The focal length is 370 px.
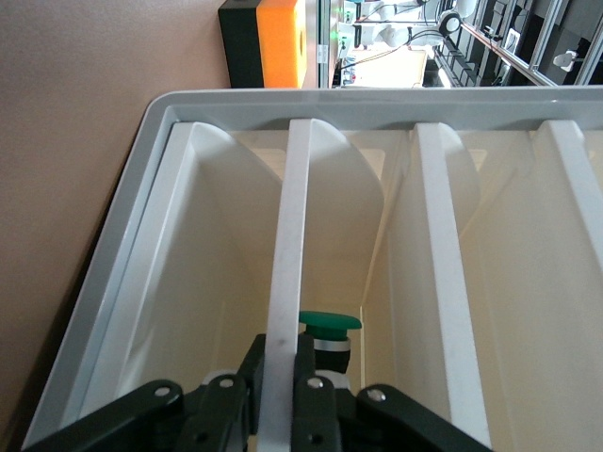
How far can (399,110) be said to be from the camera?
0.198m

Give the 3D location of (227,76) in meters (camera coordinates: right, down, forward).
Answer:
(-0.071, -0.142, 0.336)

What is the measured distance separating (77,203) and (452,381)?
0.543 ft

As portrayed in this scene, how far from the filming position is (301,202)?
17.7cm

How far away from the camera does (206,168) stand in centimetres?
22.7

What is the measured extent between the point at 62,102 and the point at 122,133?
0.131 ft

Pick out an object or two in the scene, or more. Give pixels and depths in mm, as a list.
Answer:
- green button [328,340]: 198 mm

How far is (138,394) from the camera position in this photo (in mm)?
111

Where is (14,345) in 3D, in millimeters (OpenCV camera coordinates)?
(-102, 40, 127)

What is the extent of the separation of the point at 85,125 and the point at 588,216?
22.3 cm

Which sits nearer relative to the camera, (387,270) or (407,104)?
(407,104)

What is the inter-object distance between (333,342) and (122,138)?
15.3 centimetres

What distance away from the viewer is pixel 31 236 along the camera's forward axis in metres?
0.132

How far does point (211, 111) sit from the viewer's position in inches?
8.17

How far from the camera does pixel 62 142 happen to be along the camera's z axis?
0.145 m

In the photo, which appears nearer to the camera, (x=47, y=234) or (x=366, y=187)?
(x=47, y=234)

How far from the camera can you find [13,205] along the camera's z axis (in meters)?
0.124

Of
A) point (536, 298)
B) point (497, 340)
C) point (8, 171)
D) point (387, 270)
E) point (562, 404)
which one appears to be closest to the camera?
point (8, 171)
